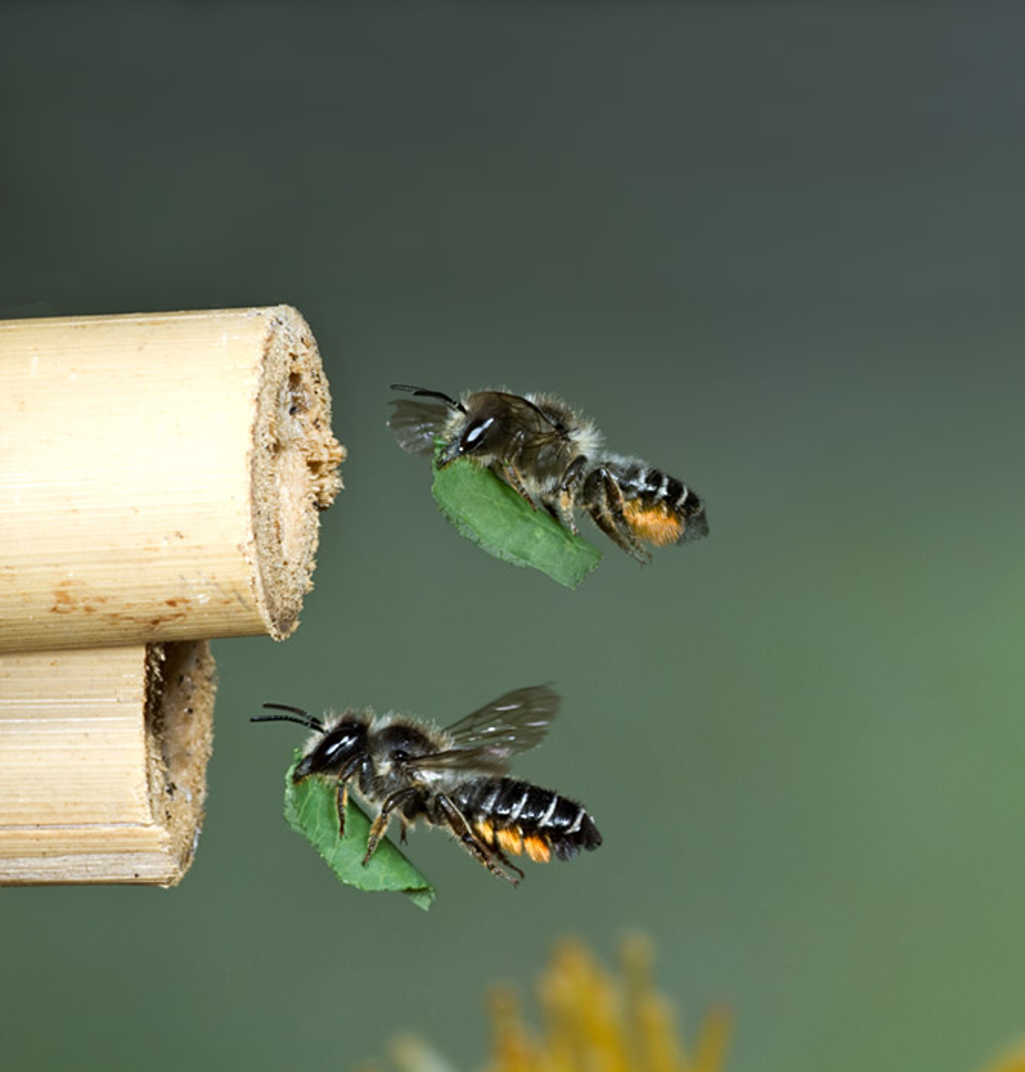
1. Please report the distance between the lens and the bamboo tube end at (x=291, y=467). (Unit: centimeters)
About 7.9 cm
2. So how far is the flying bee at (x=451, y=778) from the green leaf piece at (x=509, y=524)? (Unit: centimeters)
About 1.0 cm
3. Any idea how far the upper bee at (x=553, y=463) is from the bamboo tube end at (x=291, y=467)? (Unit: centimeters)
About 1.1 cm
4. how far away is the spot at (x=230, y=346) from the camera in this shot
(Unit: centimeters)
About 7.5 cm
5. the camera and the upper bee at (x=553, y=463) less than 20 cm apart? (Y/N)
Y
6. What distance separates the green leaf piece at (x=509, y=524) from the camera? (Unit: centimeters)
About 8.4 cm
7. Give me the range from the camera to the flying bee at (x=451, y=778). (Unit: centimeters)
About 8.7 cm
